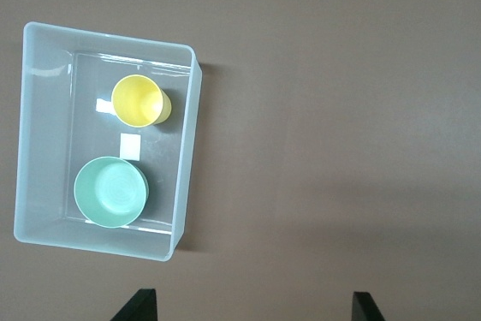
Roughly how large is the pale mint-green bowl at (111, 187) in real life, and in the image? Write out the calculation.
Physical span ≈ 11.9 cm
Edge pixels: (99, 225), (121, 159)
Span in the image = √((121 − 99)² + (225 − 159)²) = 70 px
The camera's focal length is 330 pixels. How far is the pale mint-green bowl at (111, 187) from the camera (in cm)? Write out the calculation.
Distance = focal length × physical span / span in the image = 330 × 11.9 / 70 = 56.1 cm
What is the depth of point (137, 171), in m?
0.552
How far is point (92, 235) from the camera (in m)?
0.543
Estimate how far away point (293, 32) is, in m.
0.565
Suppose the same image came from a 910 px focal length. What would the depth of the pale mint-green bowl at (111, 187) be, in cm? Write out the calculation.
Distance = focal length × physical span / span in the image = 910 × 11.9 / 70 = 154.7 cm
